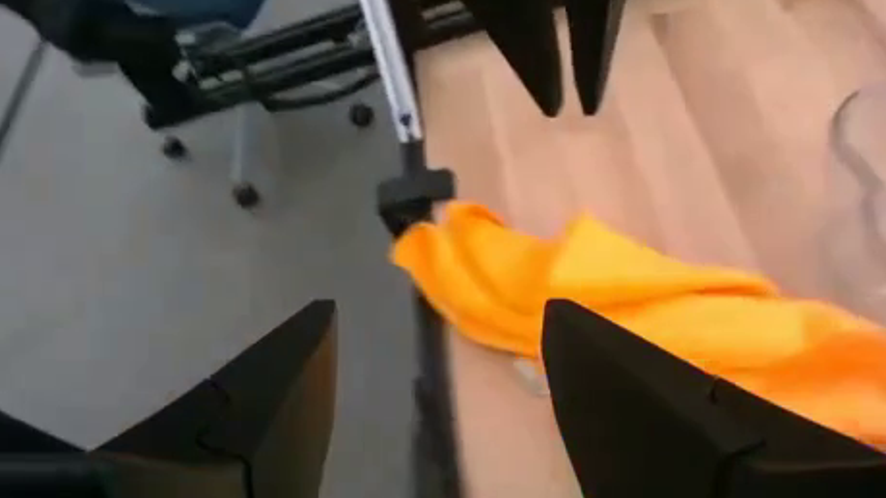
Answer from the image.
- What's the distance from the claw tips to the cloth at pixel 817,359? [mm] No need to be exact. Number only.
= 294
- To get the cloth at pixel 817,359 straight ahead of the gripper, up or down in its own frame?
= down
